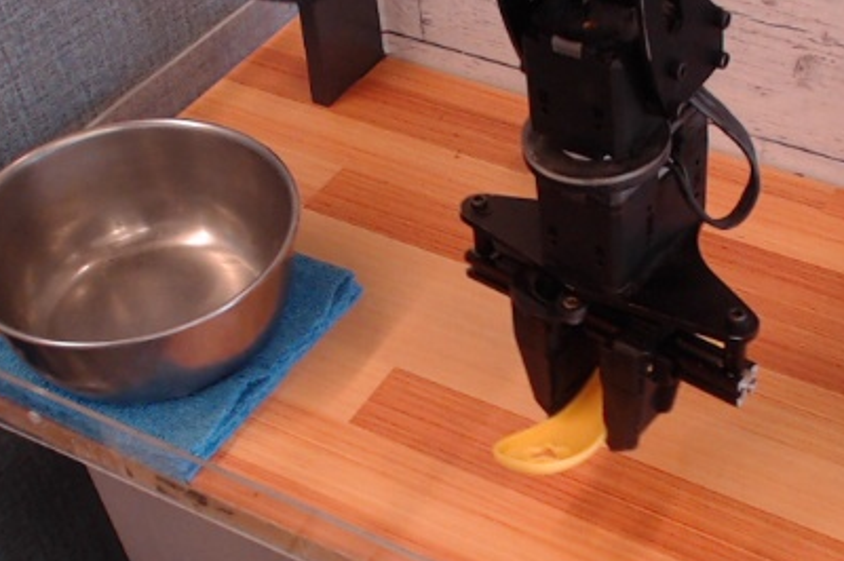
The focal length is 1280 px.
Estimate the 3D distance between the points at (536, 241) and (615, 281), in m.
0.034
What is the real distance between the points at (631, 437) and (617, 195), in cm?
9.2
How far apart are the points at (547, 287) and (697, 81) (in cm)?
8.7
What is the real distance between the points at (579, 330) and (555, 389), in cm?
2.1
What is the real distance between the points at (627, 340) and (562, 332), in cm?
3.5
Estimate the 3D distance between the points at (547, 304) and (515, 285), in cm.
1.1
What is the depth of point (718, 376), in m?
0.362
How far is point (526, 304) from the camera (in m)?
0.383
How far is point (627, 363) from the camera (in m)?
0.369
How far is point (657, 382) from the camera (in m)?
0.377
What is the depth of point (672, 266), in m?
0.368
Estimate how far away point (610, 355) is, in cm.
37.2
